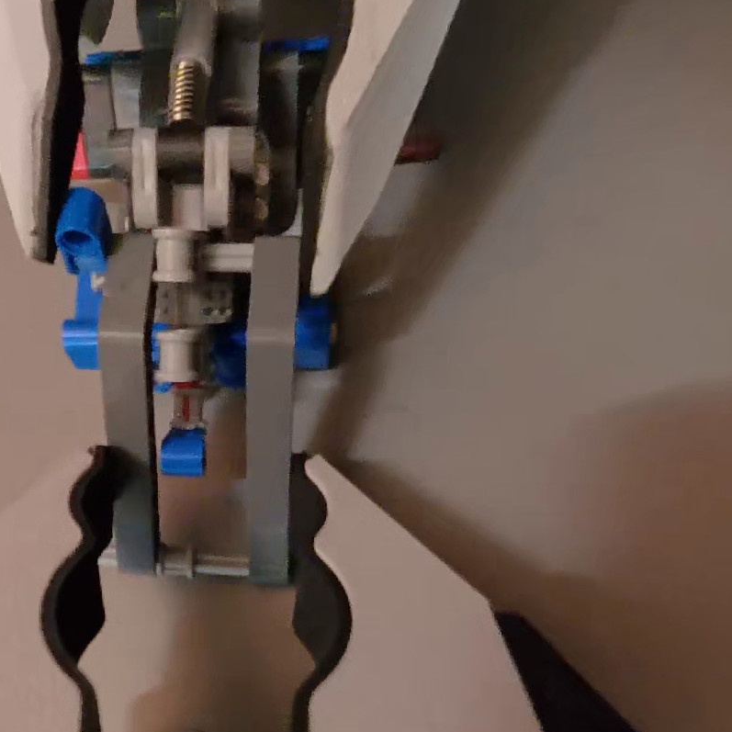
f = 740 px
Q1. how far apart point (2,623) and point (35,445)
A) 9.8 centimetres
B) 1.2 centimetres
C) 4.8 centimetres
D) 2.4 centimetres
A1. A

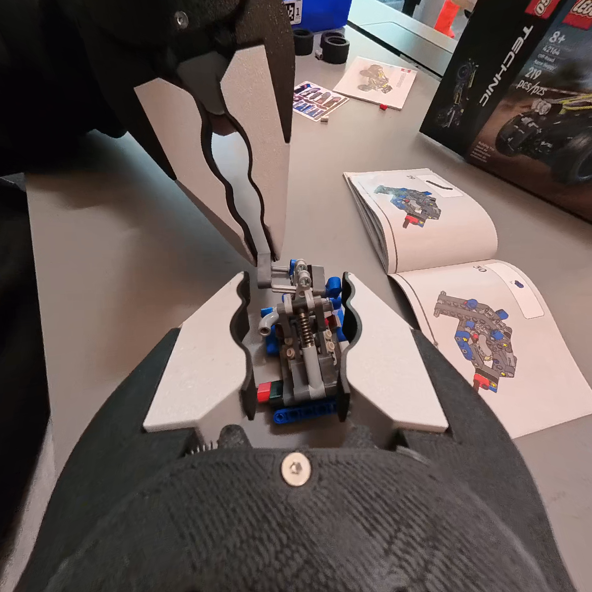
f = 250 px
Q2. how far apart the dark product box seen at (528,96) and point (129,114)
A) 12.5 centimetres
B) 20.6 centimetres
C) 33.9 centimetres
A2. C

